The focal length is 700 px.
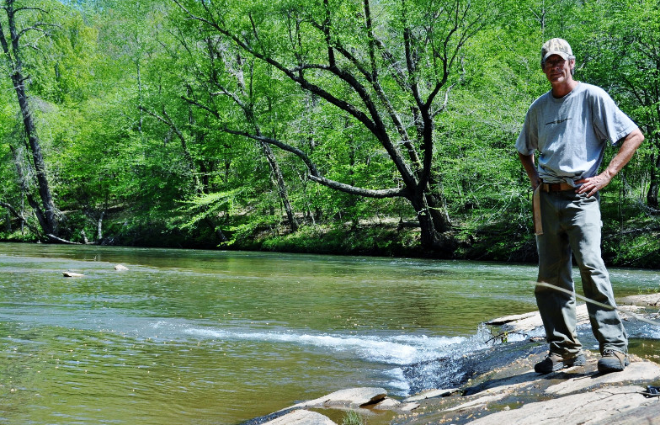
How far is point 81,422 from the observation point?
4.71m

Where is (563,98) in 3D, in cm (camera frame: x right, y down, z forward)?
(148, -72, 439)

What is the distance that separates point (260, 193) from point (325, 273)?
14.8 metres

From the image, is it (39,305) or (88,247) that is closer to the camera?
(39,305)

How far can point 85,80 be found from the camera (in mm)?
43155

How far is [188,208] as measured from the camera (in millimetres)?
29927

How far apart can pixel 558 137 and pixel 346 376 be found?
2948 mm

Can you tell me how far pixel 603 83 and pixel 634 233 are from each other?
4.25m

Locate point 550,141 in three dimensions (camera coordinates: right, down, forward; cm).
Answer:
(139, -45, 440)

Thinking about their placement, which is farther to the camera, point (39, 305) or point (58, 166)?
point (58, 166)

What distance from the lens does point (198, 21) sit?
22659 mm

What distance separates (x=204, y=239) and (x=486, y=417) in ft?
96.3

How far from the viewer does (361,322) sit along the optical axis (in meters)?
9.08

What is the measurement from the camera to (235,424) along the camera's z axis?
484 cm

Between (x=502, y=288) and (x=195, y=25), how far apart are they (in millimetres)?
14461

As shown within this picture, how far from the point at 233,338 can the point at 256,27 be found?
1597 cm

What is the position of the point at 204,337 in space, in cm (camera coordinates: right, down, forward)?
(-141, 142, 800)

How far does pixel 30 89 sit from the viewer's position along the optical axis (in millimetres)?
31980

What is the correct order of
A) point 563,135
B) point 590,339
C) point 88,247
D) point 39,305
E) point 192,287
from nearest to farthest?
point 563,135 → point 590,339 → point 39,305 → point 192,287 → point 88,247

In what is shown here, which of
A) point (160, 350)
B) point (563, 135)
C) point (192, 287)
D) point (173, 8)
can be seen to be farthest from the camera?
point (173, 8)

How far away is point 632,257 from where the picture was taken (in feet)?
61.8

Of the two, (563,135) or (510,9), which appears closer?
(563,135)

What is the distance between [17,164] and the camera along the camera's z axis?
32.4m
